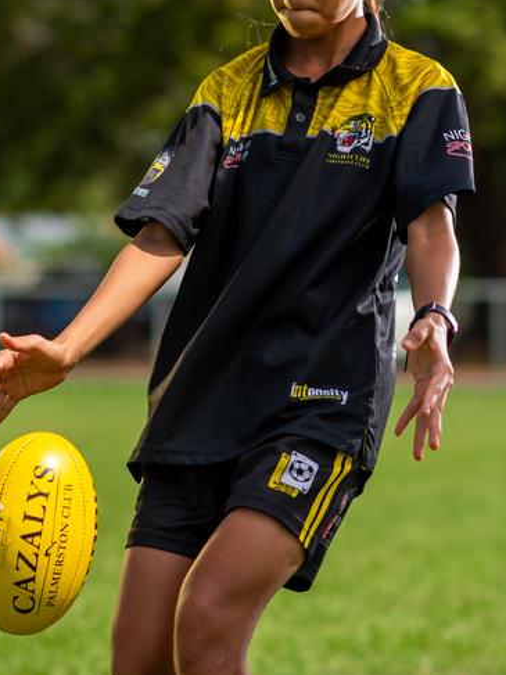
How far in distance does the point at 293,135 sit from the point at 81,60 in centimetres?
3485

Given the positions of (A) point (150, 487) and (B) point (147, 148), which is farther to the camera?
(B) point (147, 148)

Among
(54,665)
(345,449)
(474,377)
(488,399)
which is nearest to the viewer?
(345,449)

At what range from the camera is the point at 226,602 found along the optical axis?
10.9 feet

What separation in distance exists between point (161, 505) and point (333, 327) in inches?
20.9

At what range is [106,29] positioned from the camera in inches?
1467

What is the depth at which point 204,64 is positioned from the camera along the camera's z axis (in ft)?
111

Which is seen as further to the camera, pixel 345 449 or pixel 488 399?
pixel 488 399

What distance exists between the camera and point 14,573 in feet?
12.0

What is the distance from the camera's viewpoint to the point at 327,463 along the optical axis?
11.4ft

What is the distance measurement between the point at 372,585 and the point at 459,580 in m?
0.49

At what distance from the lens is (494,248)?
123 feet

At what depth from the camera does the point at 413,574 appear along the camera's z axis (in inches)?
343

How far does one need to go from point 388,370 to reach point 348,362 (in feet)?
0.55

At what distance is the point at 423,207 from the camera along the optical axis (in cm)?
348

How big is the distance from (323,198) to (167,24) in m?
32.1

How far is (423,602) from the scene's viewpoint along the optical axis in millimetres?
7966

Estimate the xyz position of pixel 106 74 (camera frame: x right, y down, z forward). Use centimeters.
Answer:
(-319, -571, 3665)

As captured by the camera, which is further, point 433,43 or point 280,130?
point 433,43

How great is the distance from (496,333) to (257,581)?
2799 cm

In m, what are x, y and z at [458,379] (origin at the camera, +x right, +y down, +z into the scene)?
(3.63, 0.74, 30.02)

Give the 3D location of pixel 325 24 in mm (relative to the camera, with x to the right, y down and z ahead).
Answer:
(152, -662, 3581)

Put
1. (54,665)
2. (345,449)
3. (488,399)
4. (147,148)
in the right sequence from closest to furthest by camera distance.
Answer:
(345,449) → (54,665) → (488,399) → (147,148)
